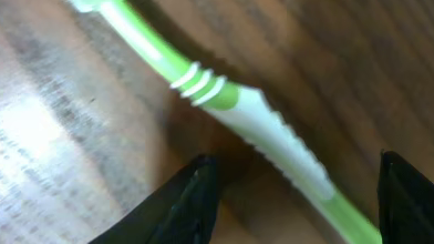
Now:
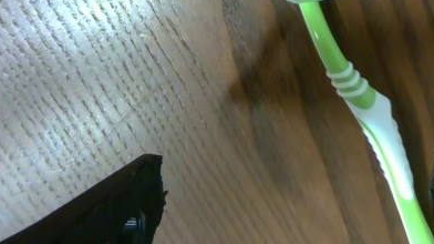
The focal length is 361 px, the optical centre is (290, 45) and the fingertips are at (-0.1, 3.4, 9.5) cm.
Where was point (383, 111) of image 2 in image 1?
[254, 104]
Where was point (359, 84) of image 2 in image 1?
[212, 83]
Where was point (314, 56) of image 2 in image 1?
[154, 71]
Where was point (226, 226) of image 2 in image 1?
out of view
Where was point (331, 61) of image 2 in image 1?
[169, 66]
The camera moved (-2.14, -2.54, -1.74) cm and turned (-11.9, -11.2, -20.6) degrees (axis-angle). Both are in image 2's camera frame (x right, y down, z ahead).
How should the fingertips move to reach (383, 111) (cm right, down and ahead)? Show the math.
In image 1: (254, 104)
Lens distortion: small
Without the rotation = (254, 104) rotated by (11.9, 11.2, 20.6) degrees = (319, 26)
Parallax in y = 26 - 111 = -85 px
Pixels from centre = 26 - 45 = -19 px
Depth = (focal length * move down - pixels from centre * move ahead) / parallax = (361 * (-2.54) - (-19) * (-1.74)) / (-85) = (-916.94 - 33.06) / (-85) = -950 / (-85) = 11.2 cm
Right of the camera = (x - centre x) * depth / focal length = (383 - 290) * 11.2 / 361 = 2.9 cm
Down from the camera = (y - centre y) * depth / focal length = (111 - 45) * 11.2 / 361 = 2.0 cm
From the fingertips = (right, down, depth) - fingertips = (2.9, 2.0, 11.2) - (-0.1, 3.4, 9.5) = (3.0, -1.4, 1.7) cm
Is that point where the fingertips would close? no
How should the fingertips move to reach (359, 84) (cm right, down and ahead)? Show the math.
In image 1: (212, 83)
Lens distortion: small
Without the rotation = (212, 83) rotated by (11.9, 11.2, 20.6) degrees = (287, -8)
Parallax in y = -8 - 84 = -92 px
Pixels from centre = -8 - 45 = -53 px
Depth = (focal length * move down - pixels from centre * move ahead) / parallax = (361 * (-2.54) - (-53) * (-1.74)) / (-92) = (-916.94 - 92.22) / (-92) = -1009.16 / (-92) = 11.0 cm
Right of the camera = (x - centre x) * depth / focal length = (359 - 290) * 11.0 / 361 = 2.1 cm
Down from the camera = (y - centre y) * depth / focal length = (84 - 45) * 11.0 / 361 = 1.2 cm
From the fingertips = (right, down, depth) - fingertips = (2.1, 1.2, 11.0) - (-0.1, 3.4, 9.5) = (2.2, -2.2, 1.5) cm
Is that point where the fingertips would close? no
